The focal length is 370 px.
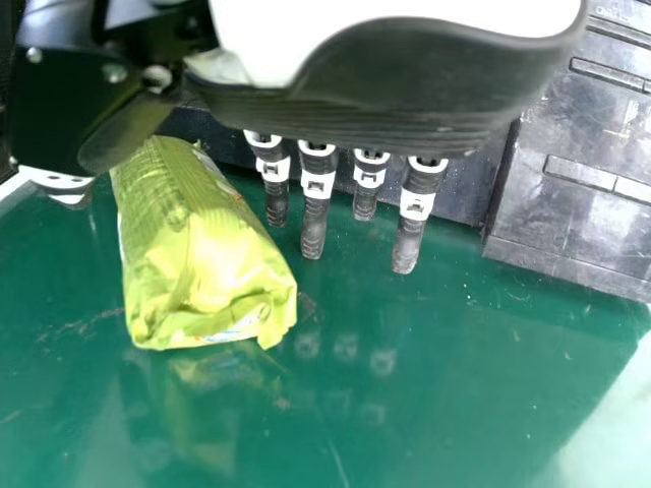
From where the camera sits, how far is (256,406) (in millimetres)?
105

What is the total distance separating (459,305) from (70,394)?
159 millimetres

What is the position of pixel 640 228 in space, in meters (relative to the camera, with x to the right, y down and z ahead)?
(0.139, 0.004, 0.138)

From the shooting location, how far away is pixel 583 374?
0.412ft

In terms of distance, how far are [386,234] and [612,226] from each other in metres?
0.12

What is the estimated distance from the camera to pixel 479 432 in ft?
0.34

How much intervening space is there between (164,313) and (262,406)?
4.4cm

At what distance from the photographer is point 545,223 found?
0.517 feet

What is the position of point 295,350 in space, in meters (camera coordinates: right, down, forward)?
(-0.016, 0.047, 0.129)

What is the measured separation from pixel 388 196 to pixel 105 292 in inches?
6.38

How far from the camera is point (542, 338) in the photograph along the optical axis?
146mm

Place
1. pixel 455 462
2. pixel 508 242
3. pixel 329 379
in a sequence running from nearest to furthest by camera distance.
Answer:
pixel 455 462 < pixel 329 379 < pixel 508 242

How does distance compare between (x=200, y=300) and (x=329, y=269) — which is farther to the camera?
(x=329, y=269)

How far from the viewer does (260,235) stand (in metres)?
0.12

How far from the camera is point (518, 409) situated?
0.11 m

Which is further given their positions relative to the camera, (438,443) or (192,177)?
(192,177)

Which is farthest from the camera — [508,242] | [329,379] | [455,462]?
[508,242]

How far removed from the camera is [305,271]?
0.565ft

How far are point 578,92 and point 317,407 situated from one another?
15.7 cm

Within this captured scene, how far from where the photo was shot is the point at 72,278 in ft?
0.46

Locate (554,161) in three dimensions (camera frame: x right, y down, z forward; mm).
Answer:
(94, -26, 146)

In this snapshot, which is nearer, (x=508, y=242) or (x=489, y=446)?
(x=489, y=446)

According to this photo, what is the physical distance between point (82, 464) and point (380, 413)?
93 millimetres
